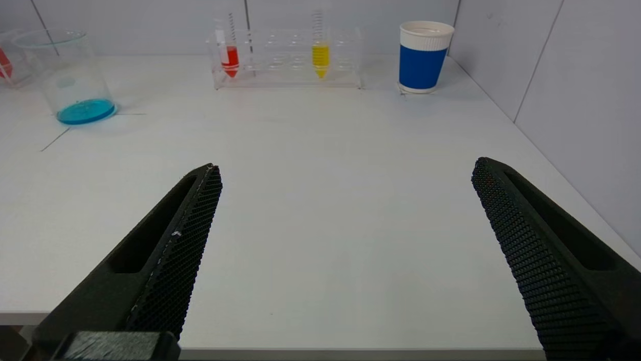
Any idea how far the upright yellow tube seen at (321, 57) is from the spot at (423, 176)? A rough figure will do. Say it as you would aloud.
Twenty-seven centimetres.
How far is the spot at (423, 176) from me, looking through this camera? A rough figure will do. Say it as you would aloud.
Thirty-five centimetres.
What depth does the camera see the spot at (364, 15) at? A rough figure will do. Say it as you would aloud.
Sixty-four centimetres.
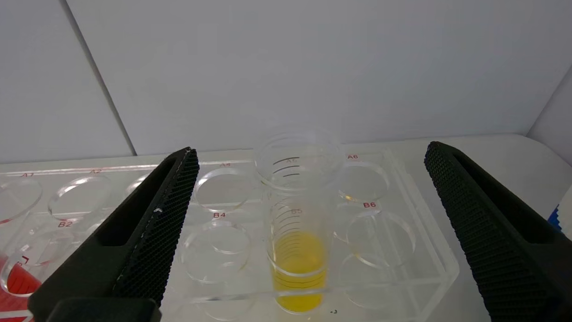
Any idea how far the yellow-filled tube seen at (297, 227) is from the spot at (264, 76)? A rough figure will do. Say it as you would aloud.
Fourteen centimetres.
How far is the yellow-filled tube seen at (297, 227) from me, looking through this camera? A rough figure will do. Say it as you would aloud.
Fifteen centimetres.
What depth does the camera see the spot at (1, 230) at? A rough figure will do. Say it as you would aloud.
Fourteen centimetres.
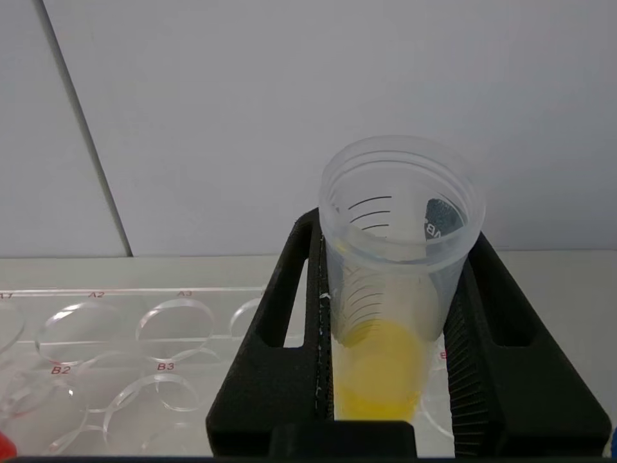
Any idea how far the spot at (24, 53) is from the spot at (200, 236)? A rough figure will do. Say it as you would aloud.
Fourteen centimetres.
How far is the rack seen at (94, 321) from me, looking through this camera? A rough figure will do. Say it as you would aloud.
Twenty-three centimetres.
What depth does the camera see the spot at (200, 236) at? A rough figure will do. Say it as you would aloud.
Thirty centimetres.
